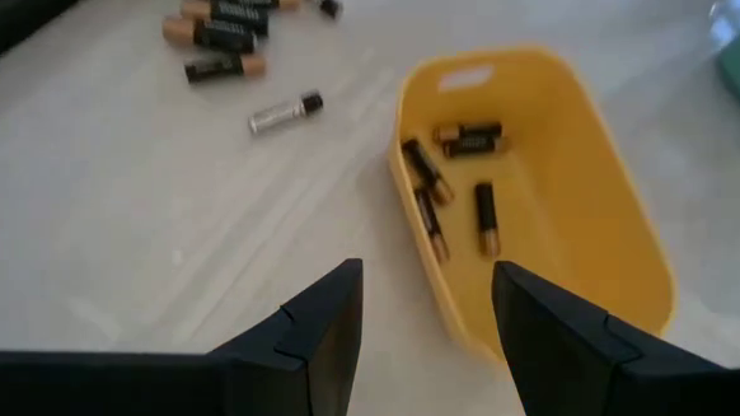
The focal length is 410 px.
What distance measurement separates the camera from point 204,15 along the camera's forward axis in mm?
232

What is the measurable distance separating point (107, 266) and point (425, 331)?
159mm

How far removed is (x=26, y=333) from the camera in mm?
181

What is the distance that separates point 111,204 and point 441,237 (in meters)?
0.169

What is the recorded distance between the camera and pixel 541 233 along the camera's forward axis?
24.5 cm

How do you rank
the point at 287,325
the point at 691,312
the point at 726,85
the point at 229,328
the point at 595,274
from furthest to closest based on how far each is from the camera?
1. the point at 726,85
2. the point at 691,312
3. the point at 595,274
4. the point at 229,328
5. the point at 287,325

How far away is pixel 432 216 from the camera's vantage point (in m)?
0.226

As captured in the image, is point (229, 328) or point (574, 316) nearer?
point (574, 316)

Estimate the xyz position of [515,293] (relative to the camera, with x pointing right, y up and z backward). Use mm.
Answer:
(32, -18, -88)

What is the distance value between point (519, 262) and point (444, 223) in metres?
0.049

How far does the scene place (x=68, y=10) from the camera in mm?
228

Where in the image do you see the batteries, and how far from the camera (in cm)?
[223, 26], 23.1 cm

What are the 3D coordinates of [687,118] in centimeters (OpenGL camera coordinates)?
(24.2, 6.8, -30.6)

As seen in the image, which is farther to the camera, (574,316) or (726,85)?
(726,85)

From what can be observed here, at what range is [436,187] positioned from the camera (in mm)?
233

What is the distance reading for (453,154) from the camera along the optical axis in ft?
0.805

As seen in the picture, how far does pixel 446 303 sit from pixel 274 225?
97 mm

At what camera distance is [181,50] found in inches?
9.26
